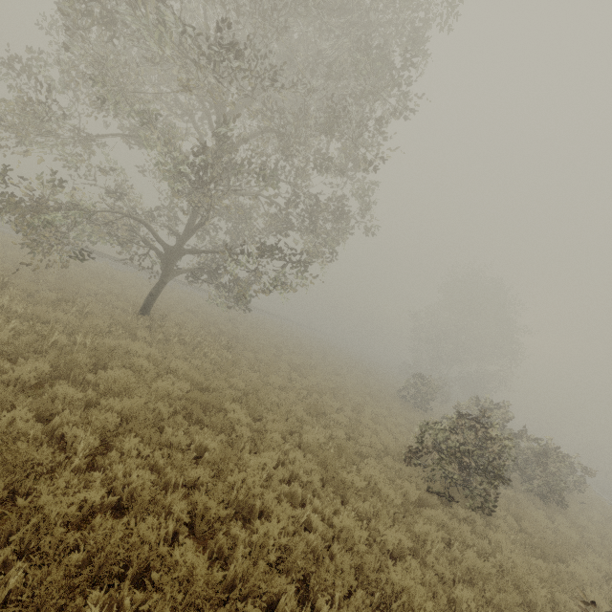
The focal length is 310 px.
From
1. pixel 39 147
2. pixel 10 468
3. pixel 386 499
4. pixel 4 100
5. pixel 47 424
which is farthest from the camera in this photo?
pixel 39 147

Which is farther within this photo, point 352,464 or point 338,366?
point 338,366

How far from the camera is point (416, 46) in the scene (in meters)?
11.8

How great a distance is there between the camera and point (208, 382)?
998cm

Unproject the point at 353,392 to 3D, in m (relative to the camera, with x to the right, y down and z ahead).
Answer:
(2.87, 5.25, 18.58)

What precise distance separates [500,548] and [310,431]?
5.52m

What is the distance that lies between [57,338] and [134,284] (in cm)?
1492

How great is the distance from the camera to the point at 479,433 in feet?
30.9

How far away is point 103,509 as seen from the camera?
171 inches

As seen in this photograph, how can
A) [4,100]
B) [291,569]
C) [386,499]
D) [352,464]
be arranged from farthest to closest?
[4,100] → [352,464] → [386,499] → [291,569]

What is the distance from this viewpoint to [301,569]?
4.89m

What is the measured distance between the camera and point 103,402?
6309mm

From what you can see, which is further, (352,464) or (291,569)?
(352,464)

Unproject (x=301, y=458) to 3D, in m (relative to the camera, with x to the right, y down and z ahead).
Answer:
(-0.11, 3.79, 7.59)

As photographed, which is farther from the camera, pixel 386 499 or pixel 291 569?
pixel 386 499

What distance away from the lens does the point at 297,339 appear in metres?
31.1

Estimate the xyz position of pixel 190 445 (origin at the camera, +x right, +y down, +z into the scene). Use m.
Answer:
(-2.48, 2.99, 6.57)

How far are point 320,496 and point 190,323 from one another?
37.5 ft

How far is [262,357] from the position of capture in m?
16.7

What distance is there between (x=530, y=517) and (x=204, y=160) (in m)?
16.0
